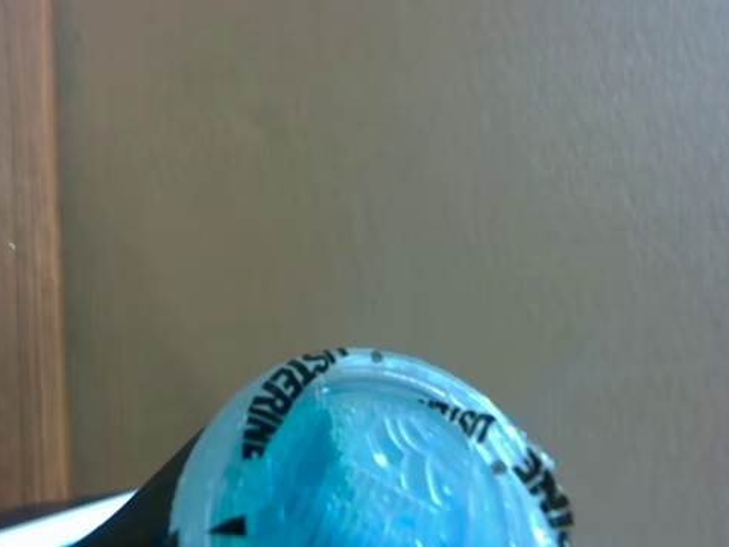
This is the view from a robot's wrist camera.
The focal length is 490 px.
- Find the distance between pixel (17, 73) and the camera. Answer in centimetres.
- It's roughly 24.4 cm from the lens.
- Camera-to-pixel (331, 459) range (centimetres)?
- 7.7 cm from the camera.
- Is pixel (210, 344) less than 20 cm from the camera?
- no
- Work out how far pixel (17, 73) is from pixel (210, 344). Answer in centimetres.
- About 17.5 cm.
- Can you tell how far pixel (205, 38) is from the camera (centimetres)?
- Pixel (205, 38) sits about 27.7 cm away.
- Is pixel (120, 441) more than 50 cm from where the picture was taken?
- no
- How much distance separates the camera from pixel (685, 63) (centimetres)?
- Maybe 25.1 cm.
